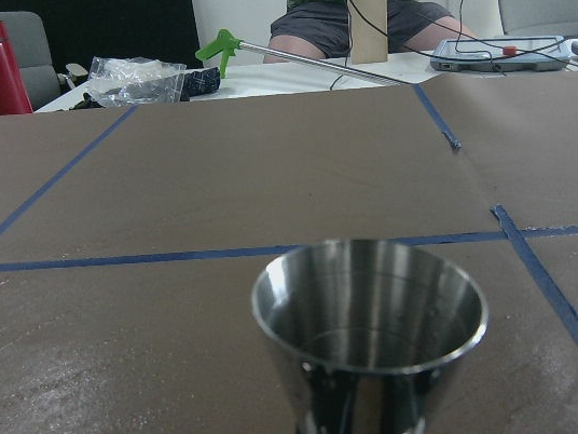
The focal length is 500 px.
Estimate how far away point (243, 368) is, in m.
0.260
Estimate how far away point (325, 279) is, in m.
0.210
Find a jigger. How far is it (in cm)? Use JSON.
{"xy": [367, 321], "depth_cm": 21.1}
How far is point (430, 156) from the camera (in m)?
0.482
